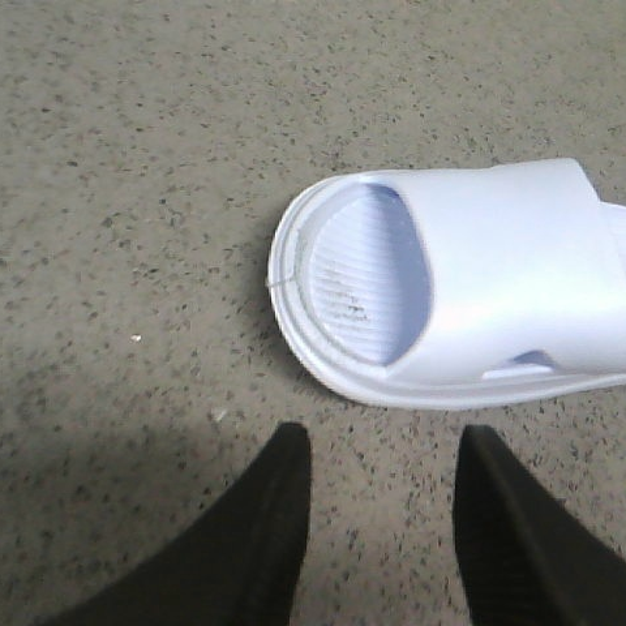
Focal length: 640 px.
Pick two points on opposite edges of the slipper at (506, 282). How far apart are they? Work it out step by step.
Real size ≈ 9.3 cm
Edge pixels: (499, 165), (515, 401)
Size in pixels = √((515 − 499)² + (401 − 165)²) = 237 px
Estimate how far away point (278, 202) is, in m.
0.257
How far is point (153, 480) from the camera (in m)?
0.193
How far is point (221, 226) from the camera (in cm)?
24.1
